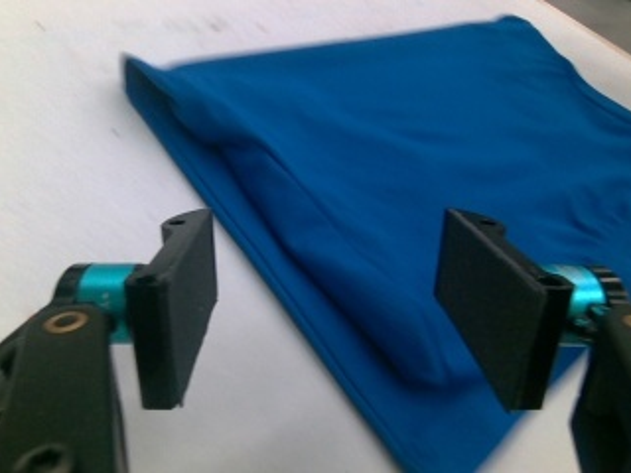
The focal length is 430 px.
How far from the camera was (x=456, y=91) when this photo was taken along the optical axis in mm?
294

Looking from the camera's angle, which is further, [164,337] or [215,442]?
[215,442]

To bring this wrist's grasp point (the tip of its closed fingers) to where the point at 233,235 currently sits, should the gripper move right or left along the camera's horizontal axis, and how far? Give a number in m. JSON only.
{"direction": "left", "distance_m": 0.035}

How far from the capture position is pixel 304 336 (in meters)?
0.150

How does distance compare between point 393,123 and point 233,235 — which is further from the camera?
point 393,123

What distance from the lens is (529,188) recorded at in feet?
0.822

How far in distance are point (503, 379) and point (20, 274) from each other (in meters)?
0.140

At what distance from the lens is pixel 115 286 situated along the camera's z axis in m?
0.077

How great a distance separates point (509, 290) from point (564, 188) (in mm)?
214

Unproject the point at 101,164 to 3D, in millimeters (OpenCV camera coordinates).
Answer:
(-87, -29, 168)

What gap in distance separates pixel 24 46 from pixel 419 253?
21.2 cm

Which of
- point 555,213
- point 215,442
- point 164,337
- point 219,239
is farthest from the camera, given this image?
point 555,213

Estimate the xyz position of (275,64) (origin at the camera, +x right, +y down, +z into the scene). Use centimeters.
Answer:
(-2.3, -9.9, 24.3)

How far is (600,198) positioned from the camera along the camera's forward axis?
0.873ft

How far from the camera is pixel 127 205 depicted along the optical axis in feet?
0.525

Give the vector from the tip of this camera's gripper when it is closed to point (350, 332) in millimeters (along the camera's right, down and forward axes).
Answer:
(9, 33, 45)

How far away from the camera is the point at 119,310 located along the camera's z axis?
0.075 metres

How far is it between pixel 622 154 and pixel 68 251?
34.7 cm

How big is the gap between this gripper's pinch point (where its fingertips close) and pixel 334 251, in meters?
0.060

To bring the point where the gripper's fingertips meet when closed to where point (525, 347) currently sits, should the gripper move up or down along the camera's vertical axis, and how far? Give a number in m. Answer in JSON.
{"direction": "down", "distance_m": 0.018}

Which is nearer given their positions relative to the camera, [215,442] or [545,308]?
[545,308]

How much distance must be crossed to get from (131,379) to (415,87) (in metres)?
0.243

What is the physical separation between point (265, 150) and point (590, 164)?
0.228 meters

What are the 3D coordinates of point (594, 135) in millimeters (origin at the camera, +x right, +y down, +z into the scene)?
(198, -73, 316)

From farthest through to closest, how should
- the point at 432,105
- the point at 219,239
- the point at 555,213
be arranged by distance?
1. the point at 432,105
2. the point at 555,213
3. the point at 219,239

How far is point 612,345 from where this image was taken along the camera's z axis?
0.067 metres

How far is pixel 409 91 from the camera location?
10.74 inches
